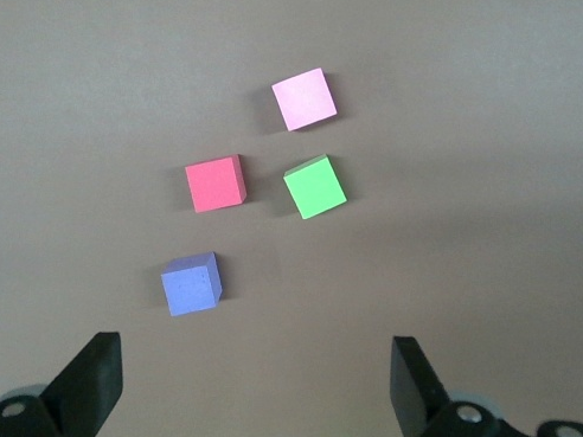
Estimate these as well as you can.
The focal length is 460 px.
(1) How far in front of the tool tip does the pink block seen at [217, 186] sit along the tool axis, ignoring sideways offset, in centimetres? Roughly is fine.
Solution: around 42 cm
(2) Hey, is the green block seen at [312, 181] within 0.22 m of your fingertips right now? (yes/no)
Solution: no
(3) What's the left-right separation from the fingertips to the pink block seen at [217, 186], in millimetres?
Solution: left: 76 mm
